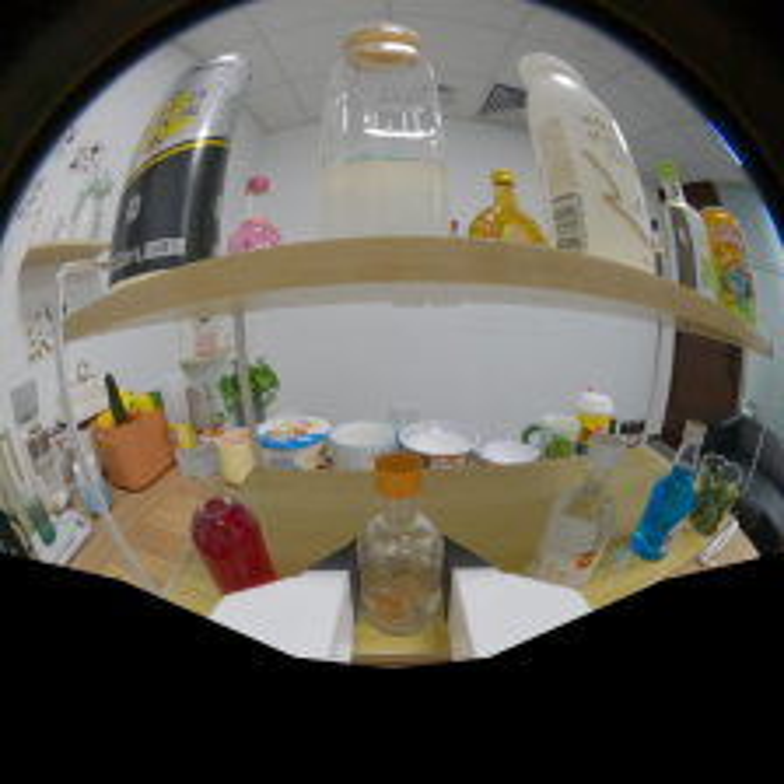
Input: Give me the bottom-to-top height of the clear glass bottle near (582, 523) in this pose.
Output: 9.9 cm
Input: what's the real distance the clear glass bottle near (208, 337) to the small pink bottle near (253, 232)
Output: 123.7 cm
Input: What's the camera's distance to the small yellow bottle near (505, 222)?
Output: 17.6 cm
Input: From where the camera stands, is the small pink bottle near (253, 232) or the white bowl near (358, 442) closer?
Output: the small pink bottle
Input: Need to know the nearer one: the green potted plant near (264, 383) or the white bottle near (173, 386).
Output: the white bottle
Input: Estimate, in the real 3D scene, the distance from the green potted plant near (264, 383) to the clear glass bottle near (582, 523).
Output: 131.5 cm
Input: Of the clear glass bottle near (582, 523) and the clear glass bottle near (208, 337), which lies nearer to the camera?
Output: the clear glass bottle near (582, 523)
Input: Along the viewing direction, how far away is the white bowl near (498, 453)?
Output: 57.2 cm
